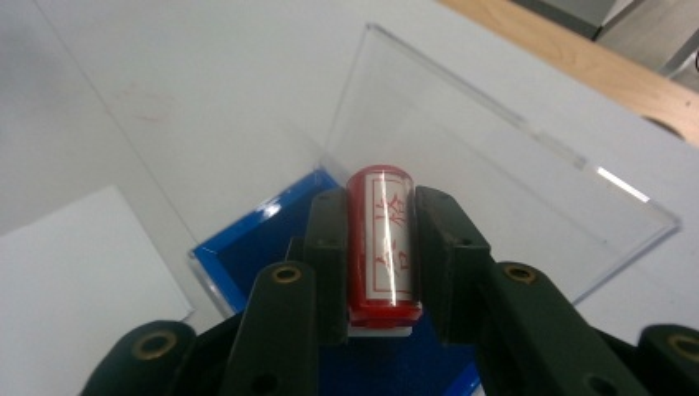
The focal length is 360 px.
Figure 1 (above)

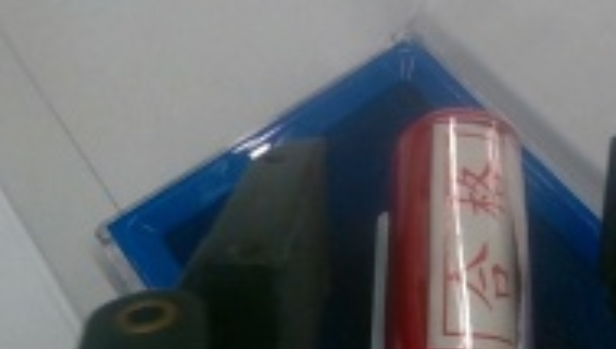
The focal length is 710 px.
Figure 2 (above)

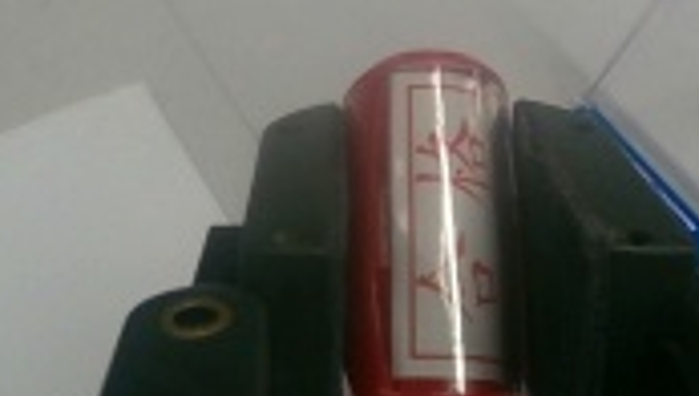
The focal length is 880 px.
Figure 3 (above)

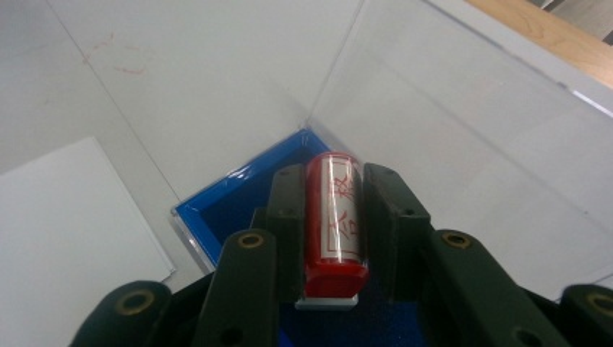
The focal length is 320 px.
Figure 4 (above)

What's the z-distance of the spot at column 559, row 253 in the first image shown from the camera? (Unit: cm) 20.1 cm
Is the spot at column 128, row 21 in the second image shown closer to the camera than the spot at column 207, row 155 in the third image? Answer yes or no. yes
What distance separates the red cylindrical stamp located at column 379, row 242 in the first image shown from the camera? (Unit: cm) 9.1 cm
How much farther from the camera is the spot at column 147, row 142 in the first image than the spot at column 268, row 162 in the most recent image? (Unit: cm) 7.2 cm
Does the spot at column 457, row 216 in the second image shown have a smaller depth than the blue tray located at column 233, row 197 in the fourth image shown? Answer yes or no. yes
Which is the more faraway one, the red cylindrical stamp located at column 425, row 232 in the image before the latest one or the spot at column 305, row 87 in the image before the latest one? the spot at column 305, row 87 in the image before the latest one
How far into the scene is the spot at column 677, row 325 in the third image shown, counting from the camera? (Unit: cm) 7.4 cm
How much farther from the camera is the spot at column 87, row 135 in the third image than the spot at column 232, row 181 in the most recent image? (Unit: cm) 8.7 cm
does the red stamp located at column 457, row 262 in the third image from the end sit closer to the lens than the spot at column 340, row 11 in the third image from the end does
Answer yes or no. yes
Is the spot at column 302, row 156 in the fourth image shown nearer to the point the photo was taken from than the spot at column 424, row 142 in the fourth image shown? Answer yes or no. yes
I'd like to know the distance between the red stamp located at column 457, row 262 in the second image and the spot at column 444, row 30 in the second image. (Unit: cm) 12.3 cm
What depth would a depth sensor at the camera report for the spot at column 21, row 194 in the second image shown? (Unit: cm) 17.8 cm
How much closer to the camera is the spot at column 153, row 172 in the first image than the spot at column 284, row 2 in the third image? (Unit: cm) 5.0 cm
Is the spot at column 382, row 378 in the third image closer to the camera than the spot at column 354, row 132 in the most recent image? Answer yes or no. yes
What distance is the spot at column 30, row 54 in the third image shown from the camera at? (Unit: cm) 26.2 cm
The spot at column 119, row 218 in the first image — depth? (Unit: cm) 20.4 cm
